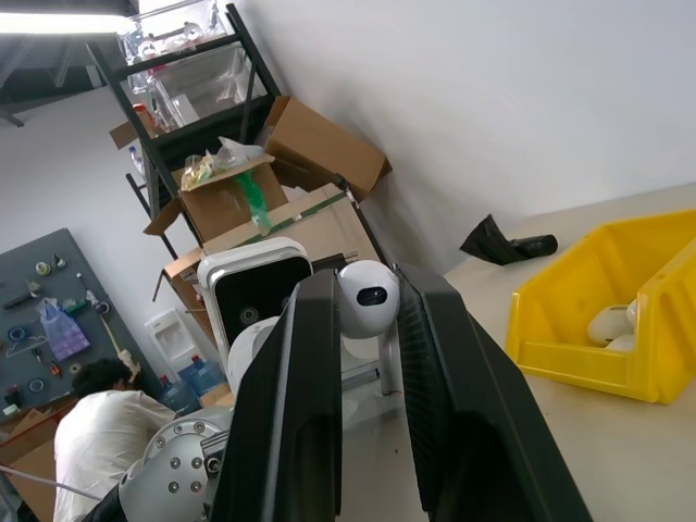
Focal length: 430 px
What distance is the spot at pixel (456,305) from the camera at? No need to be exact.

7 cm

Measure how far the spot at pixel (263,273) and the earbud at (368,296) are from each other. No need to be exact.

10 cm

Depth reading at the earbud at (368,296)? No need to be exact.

10 cm

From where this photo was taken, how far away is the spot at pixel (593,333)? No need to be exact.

38 cm

